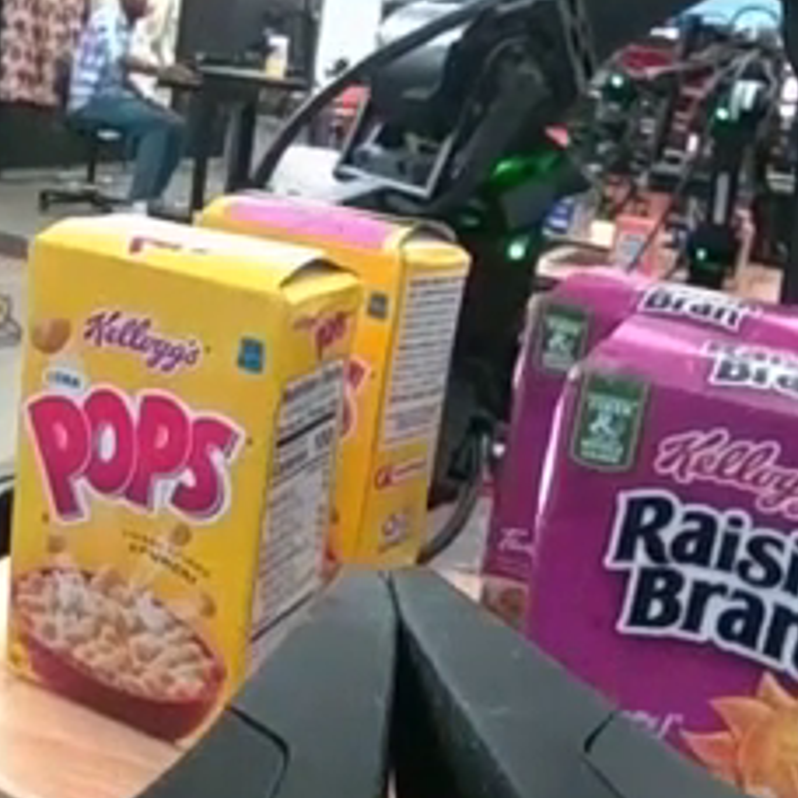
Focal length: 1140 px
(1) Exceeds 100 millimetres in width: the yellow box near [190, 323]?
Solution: nope
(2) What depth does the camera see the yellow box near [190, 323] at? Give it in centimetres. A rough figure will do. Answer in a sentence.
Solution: The camera is separated from the yellow box near [190, 323] by 27 centimetres.
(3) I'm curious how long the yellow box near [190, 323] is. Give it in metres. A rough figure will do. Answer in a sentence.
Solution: The maximum extent of the yellow box near [190, 323] is roughly 0.13 metres.
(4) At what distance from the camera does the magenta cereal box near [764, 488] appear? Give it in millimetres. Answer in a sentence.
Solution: The distance between the lens and the magenta cereal box near [764, 488] is 216 millimetres.
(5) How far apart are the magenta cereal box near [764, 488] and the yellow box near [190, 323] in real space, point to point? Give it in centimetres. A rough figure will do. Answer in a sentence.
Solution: Measured point to point, the magenta cereal box near [764, 488] and the yellow box near [190, 323] are 13 centimetres apart.
